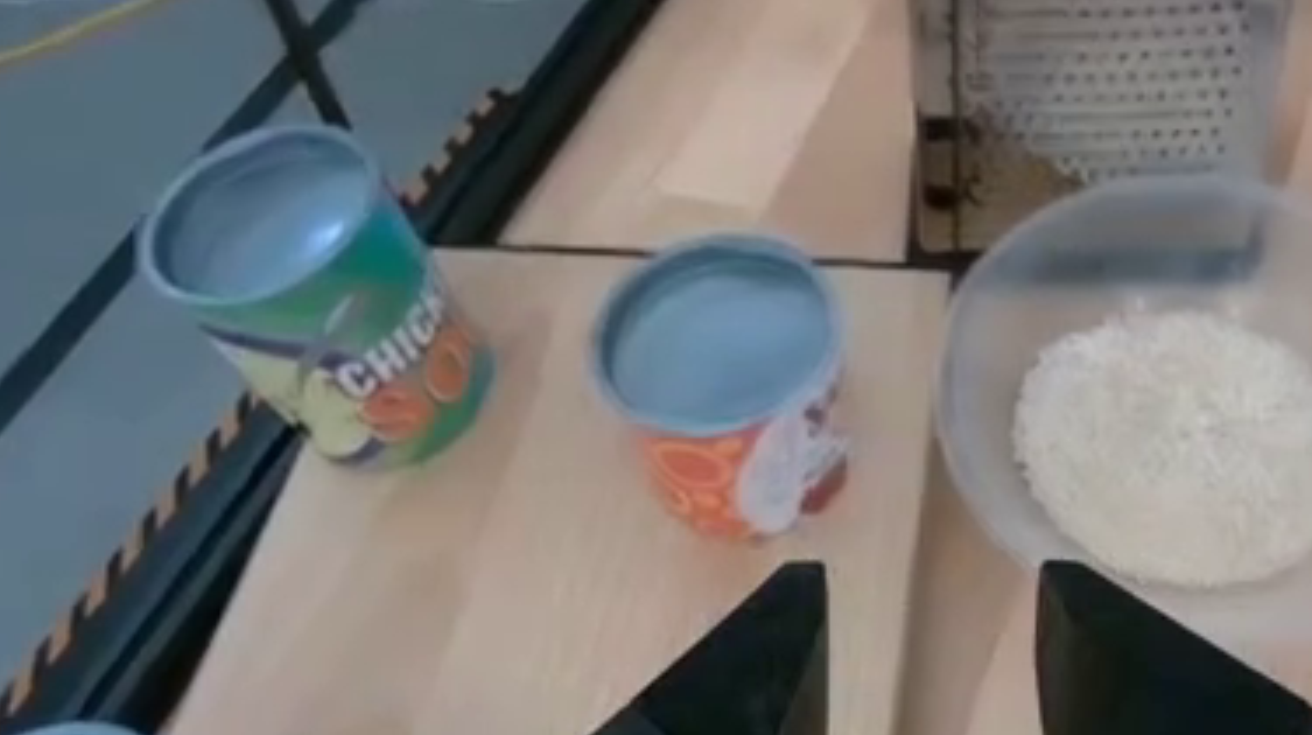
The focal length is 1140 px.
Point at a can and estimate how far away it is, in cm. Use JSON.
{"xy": [278, 243], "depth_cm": 30.7}
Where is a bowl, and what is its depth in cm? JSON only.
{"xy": [1219, 243], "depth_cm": 37.7}
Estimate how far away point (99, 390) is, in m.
1.657
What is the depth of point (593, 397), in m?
0.358
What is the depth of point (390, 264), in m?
0.302
